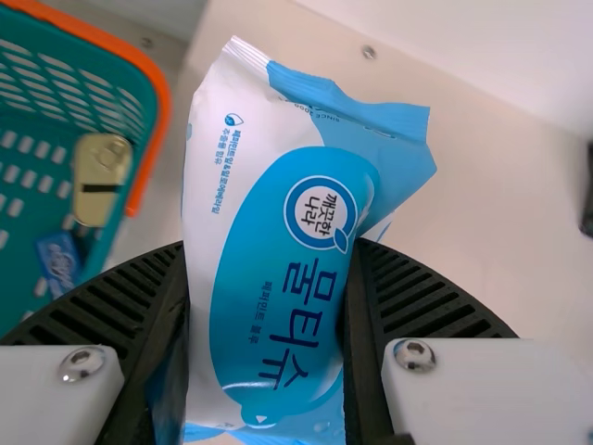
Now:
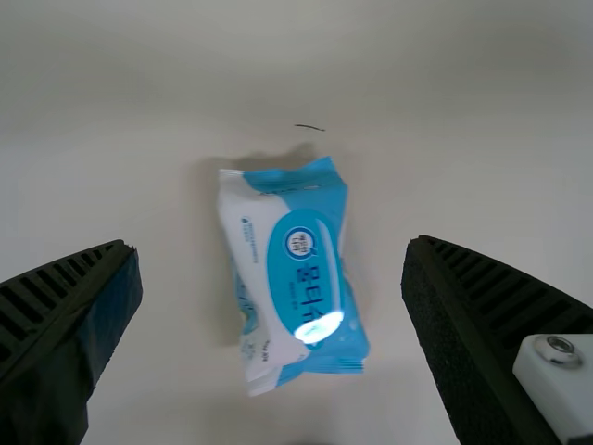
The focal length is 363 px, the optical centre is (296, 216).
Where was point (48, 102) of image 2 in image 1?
hidden
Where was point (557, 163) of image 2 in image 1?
out of view
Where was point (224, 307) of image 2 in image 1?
out of view
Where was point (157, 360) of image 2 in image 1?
out of view
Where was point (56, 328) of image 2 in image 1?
on the gripper
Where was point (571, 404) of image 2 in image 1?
on the gripper
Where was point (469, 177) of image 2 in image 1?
out of view
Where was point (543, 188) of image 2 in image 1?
out of view
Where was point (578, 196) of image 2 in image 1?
out of view
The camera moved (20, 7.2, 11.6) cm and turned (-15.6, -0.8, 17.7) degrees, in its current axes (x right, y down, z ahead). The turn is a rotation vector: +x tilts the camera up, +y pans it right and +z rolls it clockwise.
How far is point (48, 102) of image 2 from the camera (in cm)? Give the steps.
Match in image 1: hidden, so can't triangulate
Estimated depth ≈ 22.4 cm
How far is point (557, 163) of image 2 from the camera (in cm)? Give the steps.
Match in image 1: out of view, so can't triangulate
Estimated depth ≈ 32.5 cm
